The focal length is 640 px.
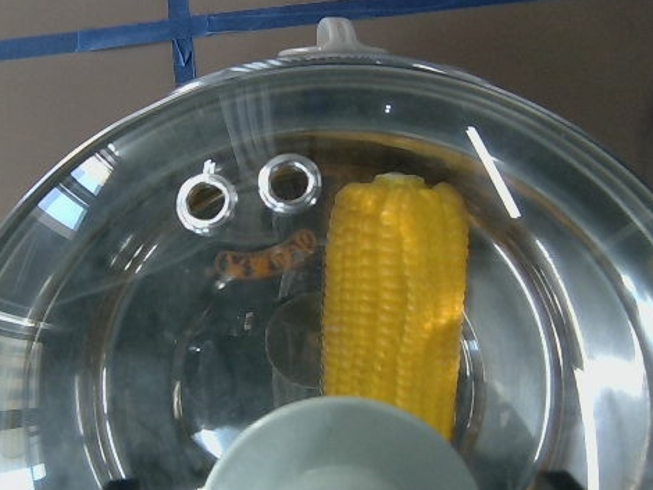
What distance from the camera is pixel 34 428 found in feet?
0.680

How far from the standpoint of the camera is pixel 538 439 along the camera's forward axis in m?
0.267

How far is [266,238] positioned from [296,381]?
0.070 m

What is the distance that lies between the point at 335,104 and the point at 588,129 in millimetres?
177

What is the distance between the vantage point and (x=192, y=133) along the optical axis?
0.599ft

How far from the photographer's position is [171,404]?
269 millimetres

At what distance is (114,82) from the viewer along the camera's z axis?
11.96 inches

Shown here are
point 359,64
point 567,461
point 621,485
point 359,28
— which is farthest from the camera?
point 359,28

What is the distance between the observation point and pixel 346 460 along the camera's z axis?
5.47 inches

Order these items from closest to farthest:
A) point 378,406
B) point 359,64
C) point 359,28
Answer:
point 378,406
point 359,64
point 359,28

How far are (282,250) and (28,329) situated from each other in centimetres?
10.5

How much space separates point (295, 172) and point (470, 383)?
4.80 inches

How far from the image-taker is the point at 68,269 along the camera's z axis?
0.193 meters

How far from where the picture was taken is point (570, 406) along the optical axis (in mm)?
250

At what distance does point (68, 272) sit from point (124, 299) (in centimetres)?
4.4

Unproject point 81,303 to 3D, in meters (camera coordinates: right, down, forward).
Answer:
(-0.082, 0.020, 0.212)

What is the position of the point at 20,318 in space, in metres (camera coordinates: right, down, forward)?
(-0.091, 0.022, 0.187)

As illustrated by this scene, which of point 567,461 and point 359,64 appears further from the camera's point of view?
point 567,461

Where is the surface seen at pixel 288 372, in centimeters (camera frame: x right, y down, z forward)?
(-1.7, 5.6, 28.2)

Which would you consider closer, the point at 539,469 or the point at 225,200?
the point at 225,200

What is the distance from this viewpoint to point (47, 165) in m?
0.307

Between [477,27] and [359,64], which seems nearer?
[359,64]

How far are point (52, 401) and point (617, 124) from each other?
0.274 meters
